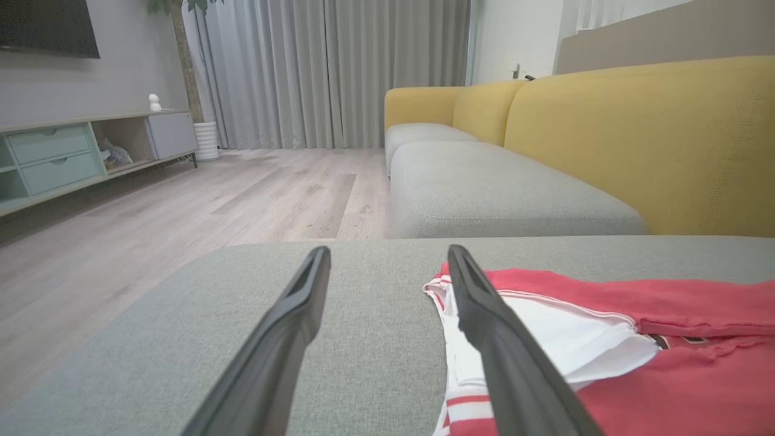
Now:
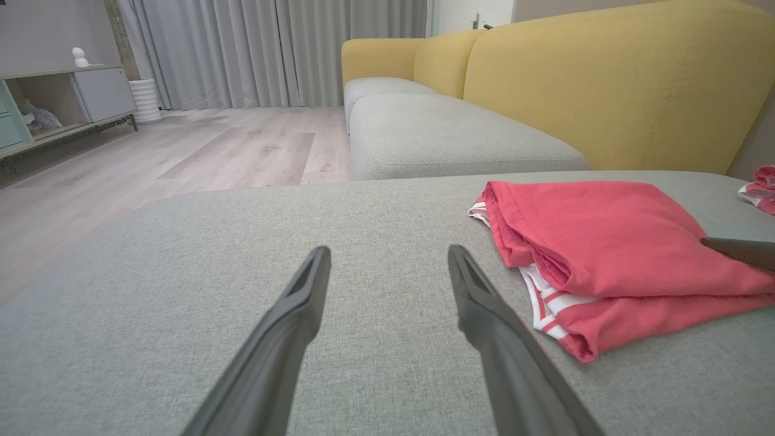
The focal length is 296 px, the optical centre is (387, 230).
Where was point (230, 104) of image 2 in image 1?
[280, 145]
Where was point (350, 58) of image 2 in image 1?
[393, 105]
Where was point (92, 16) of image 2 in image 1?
[168, 67]
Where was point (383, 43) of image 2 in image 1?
[424, 92]
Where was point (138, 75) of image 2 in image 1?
[202, 118]
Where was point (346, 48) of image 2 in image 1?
[389, 96]
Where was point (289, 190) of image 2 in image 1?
[337, 249]
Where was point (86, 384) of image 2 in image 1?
out of view
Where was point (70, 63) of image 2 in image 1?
[146, 107]
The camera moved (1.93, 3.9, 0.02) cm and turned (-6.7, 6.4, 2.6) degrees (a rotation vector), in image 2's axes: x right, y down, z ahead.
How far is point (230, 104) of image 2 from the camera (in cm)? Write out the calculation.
Match in image 1: (280, 145)
Lens distortion: small
Without the rotation = (280, 145) rotated by (6.7, -6.4, -2.6) degrees = (230, 107)
Shift in y = 107 - 104 = 3 px, too small to triangulate
Depth by eye ≈ 330.2 cm
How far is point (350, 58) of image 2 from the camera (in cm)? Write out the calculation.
Match in image 1: (393, 105)
Lens distortion: small
Without the rotation = (393, 105) rotated by (6.7, -6.4, -2.6) degrees = (352, 62)
Shift in y = 62 - 58 = 4 px, too small to triangulate
Depth by eye ≈ 268.7 cm
